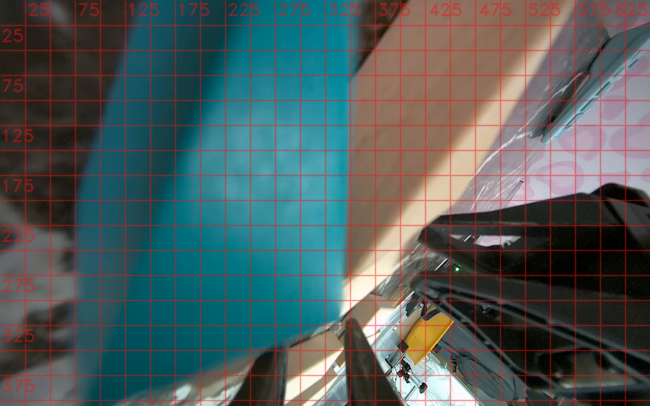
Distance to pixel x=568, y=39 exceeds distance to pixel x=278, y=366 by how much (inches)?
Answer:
approximately 3.0 inches
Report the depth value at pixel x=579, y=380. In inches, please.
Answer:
approximately 3.8 inches
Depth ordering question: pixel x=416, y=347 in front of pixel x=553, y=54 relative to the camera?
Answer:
nope
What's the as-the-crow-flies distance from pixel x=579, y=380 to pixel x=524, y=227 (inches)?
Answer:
approximately 2.5 inches
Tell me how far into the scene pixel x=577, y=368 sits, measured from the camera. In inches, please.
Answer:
approximately 3.9 inches
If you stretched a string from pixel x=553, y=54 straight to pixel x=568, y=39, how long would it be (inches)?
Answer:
approximately 0.8 inches
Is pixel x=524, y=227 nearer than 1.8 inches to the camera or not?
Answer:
nope
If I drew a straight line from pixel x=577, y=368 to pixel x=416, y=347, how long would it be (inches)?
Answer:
approximately 29.6 inches
